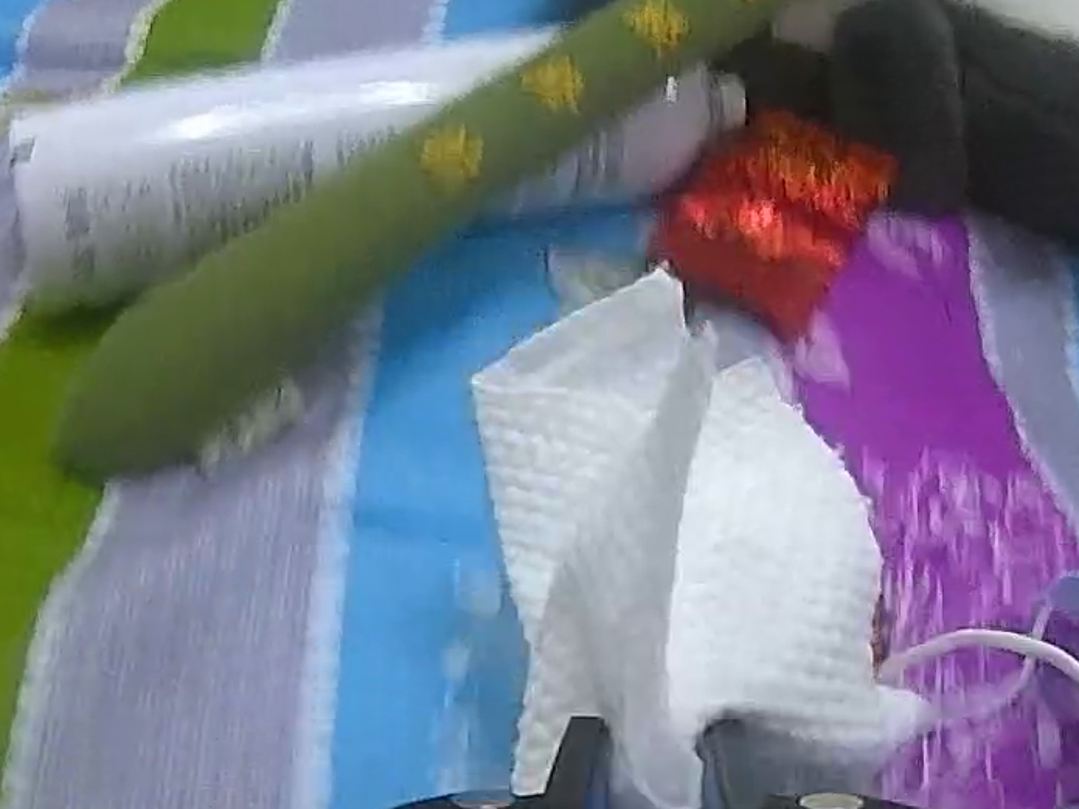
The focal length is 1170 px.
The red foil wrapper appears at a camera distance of 371mm.
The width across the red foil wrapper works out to 57mm.
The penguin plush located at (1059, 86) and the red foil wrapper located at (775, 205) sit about 106mm from each other.
